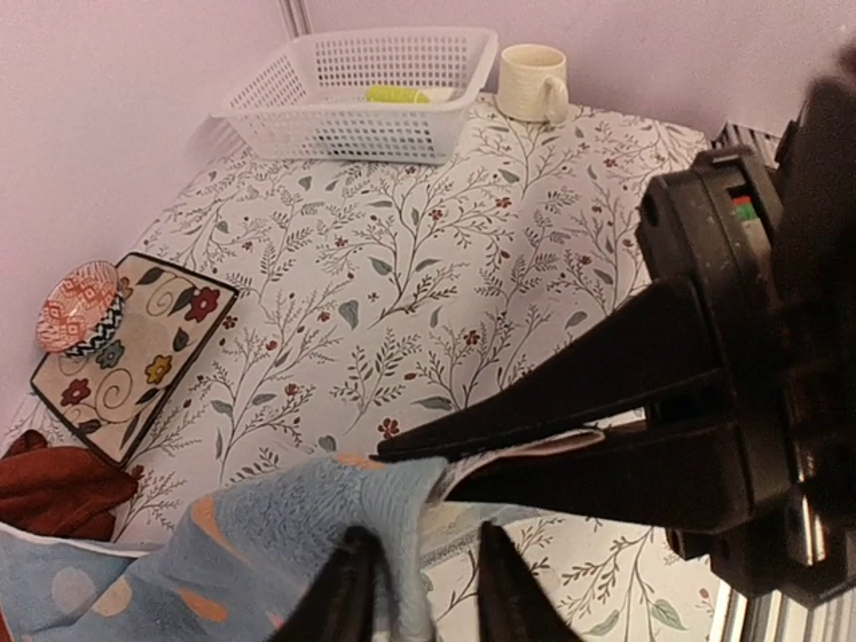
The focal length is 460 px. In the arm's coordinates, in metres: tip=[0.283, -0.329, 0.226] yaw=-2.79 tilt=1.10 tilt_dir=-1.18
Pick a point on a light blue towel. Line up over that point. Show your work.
Light blue towel: pixel (174, 585)
Where the gripper would land: (425, 545)
Gap right in the picture: about -0.184 m
Gap up in the picture: about -0.016 m
Picture right, in the arm's axes = (cos(yaw), sin(yaw)) = (cos(-2.79), sin(-2.79)) = (-0.939, -0.344)
Picture up, in the arm's axes = (-sin(yaw), cos(yaw)) = (0.344, -0.939)
Move = gap right * picture right + gap up * picture up = -0.184 * (-0.939, -0.344) + (-0.016) * (0.344, -0.939) = (0.167, 0.078) m
Target = tip + move = (0.283, -0.329) + (0.167, 0.078) = (0.450, -0.251) m
Length of the move = sqrt(0.167^2 + 0.078^2) = 0.184 m
Lined up before the move (within 0.02 m)? 0.184 >= 0.02, so no
